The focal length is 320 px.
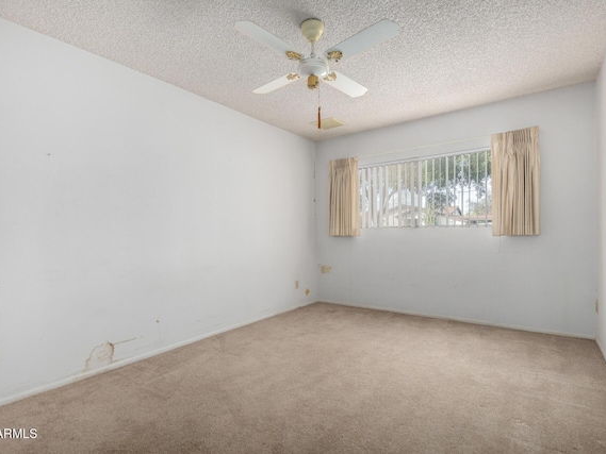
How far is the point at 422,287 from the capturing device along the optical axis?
13.8 ft

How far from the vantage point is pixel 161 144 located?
3088 millimetres

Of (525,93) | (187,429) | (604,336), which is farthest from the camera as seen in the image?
(525,93)

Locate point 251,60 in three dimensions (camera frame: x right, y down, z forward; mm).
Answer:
(-427, -1396, 2708)

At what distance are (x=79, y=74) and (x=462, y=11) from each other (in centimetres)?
283

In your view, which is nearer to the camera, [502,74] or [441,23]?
[441,23]

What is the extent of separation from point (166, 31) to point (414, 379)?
3103 millimetres

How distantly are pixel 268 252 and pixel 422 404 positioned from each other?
271 cm

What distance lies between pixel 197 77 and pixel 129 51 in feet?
1.94

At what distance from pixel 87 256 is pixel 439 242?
3.74m

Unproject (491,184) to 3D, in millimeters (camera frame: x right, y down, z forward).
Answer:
(2145, -485, 3695)

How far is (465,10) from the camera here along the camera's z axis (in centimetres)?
211

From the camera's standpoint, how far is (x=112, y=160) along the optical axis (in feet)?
8.93

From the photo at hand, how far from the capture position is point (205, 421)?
1.86 meters

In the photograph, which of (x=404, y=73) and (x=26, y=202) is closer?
(x=26, y=202)

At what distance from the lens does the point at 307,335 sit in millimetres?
3447

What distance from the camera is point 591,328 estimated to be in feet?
10.5

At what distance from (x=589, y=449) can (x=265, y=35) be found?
2.80m

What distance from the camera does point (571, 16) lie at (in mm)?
2175

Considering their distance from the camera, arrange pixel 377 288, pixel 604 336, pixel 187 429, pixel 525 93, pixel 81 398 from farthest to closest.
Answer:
pixel 377 288 → pixel 525 93 → pixel 604 336 → pixel 81 398 → pixel 187 429

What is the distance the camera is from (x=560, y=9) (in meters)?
2.10

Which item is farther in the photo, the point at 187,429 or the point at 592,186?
the point at 592,186

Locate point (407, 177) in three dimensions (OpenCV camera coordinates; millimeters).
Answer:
(1416, -679, 4401)
